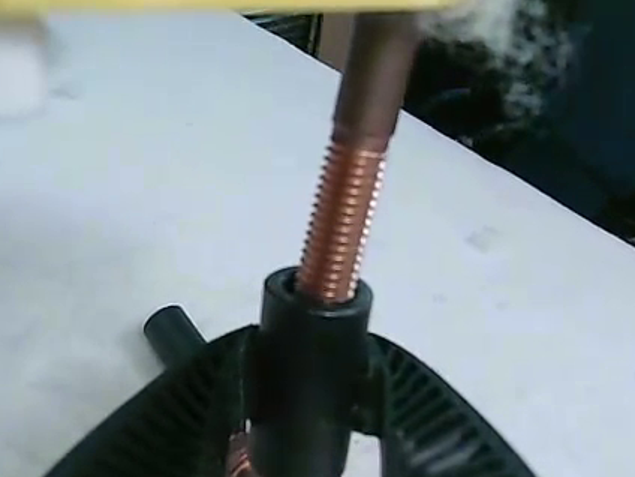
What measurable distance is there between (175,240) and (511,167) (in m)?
0.234

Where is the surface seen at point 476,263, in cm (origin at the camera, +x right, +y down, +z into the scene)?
(8.2, 1.3, 35.2)

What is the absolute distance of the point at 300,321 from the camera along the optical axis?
4.36 inches

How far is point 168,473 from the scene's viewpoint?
0.090 m

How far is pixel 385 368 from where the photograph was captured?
4.53 inches

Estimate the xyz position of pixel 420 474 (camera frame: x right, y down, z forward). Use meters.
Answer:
(0.014, 0.031, 0.091)

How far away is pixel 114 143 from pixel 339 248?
0.893ft

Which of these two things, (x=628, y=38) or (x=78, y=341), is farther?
(x=628, y=38)

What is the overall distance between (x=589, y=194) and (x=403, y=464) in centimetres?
35.9

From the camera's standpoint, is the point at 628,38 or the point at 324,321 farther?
the point at 628,38

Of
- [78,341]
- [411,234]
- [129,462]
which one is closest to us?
[129,462]

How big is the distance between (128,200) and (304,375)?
22.7cm

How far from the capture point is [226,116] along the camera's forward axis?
1.322 ft

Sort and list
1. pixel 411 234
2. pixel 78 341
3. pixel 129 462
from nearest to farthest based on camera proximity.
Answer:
pixel 129 462, pixel 78 341, pixel 411 234

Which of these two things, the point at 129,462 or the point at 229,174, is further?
the point at 229,174

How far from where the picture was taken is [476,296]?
0.330 metres

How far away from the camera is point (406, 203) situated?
37.6 cm

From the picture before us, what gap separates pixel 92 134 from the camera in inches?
13.94

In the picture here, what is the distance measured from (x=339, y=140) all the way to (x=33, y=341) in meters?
0.182

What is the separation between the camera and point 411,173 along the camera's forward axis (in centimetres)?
40.2

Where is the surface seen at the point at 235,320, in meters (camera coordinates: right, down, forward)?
(-0.034, 0.034, 0.279)

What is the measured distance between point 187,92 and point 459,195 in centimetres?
17.4

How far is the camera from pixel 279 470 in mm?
124
